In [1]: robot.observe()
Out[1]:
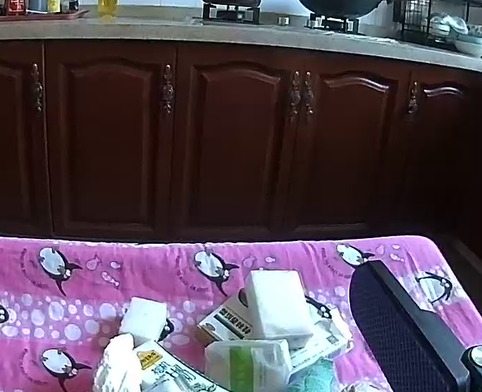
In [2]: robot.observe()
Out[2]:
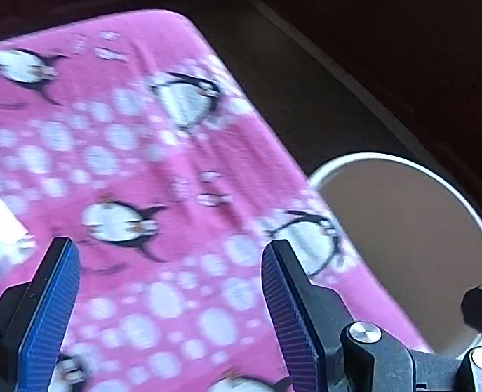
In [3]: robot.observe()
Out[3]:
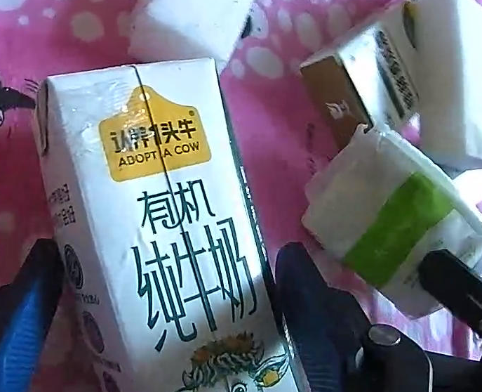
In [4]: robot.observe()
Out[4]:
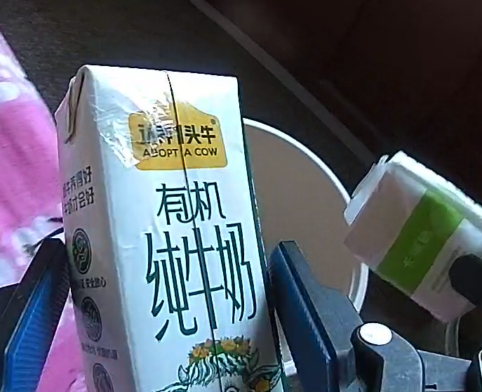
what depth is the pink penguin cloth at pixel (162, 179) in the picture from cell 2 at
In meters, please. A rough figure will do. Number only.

0.3

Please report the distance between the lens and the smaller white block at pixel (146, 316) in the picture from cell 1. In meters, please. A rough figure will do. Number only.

0.5

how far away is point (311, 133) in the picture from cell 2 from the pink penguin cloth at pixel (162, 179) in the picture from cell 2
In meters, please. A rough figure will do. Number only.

1.0

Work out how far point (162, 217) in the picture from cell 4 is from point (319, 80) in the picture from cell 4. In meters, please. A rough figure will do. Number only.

1.1

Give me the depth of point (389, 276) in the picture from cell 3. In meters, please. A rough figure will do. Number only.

0.2

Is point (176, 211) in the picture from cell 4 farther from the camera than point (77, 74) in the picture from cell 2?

nope

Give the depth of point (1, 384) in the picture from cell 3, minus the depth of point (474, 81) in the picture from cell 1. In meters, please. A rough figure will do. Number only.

-1.4

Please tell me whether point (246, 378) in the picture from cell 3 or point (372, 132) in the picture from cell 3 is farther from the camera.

point (372, 132) in the picture from cell 3

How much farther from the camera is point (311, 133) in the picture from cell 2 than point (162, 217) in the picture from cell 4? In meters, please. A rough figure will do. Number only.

1.1

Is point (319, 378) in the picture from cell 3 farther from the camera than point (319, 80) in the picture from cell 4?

nope

